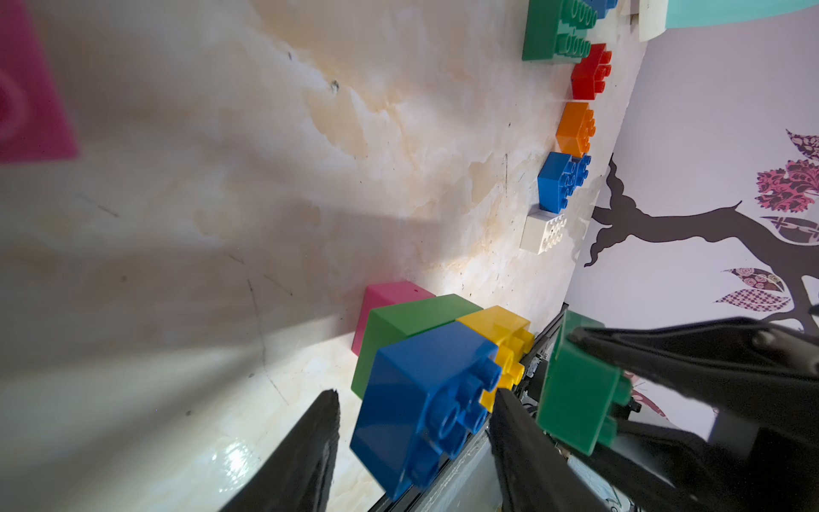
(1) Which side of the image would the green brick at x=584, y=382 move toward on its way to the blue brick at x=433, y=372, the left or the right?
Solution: left
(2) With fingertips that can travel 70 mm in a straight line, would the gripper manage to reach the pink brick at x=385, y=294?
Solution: yep
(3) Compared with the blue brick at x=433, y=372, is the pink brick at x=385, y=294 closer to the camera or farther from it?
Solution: farther
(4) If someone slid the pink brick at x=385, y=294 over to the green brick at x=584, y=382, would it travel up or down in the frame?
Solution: down
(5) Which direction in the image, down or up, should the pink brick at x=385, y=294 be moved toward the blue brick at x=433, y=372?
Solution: down
